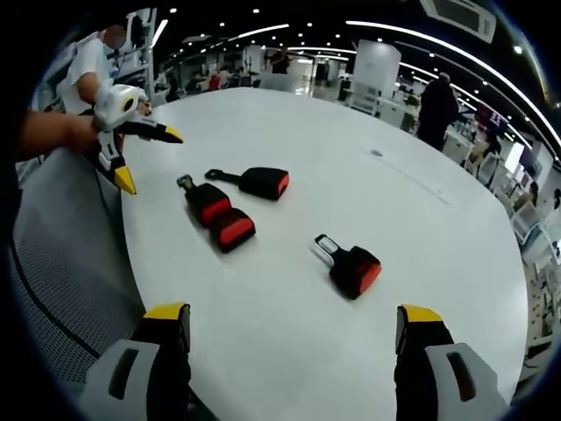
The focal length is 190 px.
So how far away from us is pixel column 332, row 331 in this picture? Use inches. The distance from the camera to pixel column 332, row 331 is 6.4 in.
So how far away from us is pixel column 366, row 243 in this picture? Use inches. The distance from the camera to pixel column 366, row 243 is 9.9 in.
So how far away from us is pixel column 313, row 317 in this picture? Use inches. The distance from the camera to pixel column 313, row 317 is 6.9 in.
